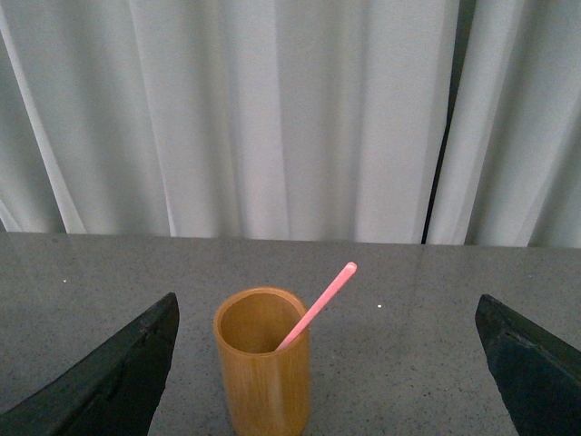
what in-plane offset gets the end effector aligned with the holder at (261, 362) in the wrist cam view
Report lengths in centimeters. Reply in plain English.
Roughly 3.1 cm left and 16.1 cm down.
From this vantage point, how far off is the holder, in centimeters? Reply in plain English.
I'd say 27.6 cm.
Along the tool's pointing axis, how far past the tip is the chopstick, in centimeters? Reply in plain English.
Looks like 12.1 cm.
How far up or down in the gripper frame must the TCP shift to be aligned with the chopstick, in centimeters? Reply in plain English.
11.2 cm down.
